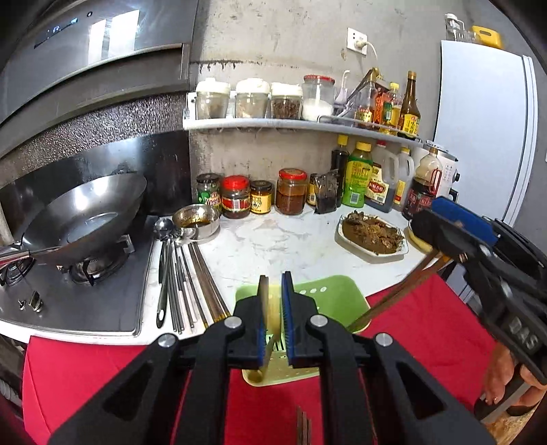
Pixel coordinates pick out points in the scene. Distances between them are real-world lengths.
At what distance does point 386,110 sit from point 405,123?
0.311 ft

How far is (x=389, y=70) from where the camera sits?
1.770 ft

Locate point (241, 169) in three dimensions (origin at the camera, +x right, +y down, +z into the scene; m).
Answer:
(-0.095, -0.188, 0.621)

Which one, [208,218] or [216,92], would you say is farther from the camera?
[208,218]

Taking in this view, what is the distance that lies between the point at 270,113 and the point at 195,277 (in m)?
0.424

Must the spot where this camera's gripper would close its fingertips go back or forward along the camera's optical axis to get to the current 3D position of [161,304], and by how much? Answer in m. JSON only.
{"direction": "forward", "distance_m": 0.210}

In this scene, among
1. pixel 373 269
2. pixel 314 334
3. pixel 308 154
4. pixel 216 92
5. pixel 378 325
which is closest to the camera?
pixel 314 334

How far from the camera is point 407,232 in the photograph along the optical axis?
61.9 centimetres

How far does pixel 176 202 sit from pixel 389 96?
0.786m

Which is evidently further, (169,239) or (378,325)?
(169,239)

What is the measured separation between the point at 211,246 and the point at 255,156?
0.300 m

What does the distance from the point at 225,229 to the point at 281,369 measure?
42.1cm

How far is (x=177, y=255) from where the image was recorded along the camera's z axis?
0.462 metres

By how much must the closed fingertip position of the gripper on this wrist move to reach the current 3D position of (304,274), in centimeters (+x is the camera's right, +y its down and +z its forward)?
(6.8, 5.8, 31.7)

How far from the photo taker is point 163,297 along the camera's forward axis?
35.3cm

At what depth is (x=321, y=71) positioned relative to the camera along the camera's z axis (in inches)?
19.98

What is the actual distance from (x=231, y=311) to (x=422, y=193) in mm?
724

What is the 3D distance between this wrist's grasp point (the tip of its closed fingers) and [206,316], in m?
0.261

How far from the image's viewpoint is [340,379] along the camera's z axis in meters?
0.050

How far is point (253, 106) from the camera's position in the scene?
1.435 feet

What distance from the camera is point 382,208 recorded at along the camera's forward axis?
2.392 ft

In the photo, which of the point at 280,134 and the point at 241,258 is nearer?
the point at 241,258

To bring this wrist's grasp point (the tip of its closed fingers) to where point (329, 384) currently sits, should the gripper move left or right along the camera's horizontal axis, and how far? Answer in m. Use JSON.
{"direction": "right", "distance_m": 0.017}

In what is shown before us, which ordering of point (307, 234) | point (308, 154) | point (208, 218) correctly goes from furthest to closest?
point (308, 154) > point (307, 234) > point (208, 218)

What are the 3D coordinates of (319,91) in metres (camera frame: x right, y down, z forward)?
(0.123, -0.365, 0.459)

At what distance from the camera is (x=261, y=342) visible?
0.236 ft

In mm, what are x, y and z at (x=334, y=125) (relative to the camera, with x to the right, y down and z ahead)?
(160, -277, 488)
